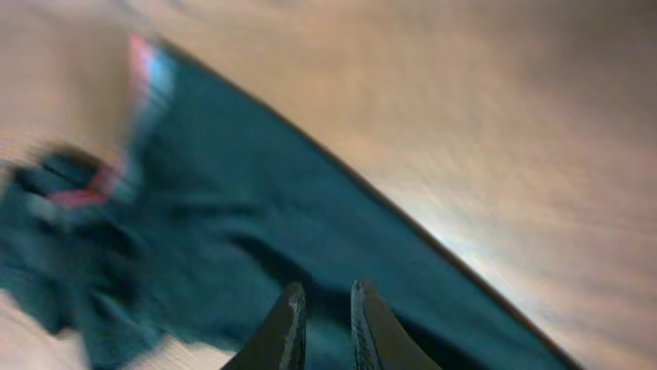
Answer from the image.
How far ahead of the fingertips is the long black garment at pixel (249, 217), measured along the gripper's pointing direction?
7.1in
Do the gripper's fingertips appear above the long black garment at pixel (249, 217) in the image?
no
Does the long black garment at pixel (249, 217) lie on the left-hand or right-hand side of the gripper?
left
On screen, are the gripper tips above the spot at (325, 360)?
yes
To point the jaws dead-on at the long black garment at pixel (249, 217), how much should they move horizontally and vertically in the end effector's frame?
2.6in to the left, 3.0in down
